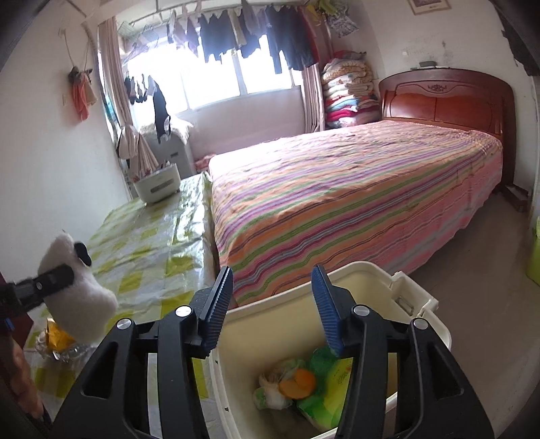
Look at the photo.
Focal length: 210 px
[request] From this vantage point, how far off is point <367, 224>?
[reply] 46.0 cm
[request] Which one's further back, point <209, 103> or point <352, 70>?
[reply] point <209, 103>
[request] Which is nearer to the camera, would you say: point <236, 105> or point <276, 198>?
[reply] point <276, 198>
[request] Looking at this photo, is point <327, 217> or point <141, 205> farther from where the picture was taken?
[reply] point <141, 205>
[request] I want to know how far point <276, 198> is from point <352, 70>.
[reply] 254.6 cm
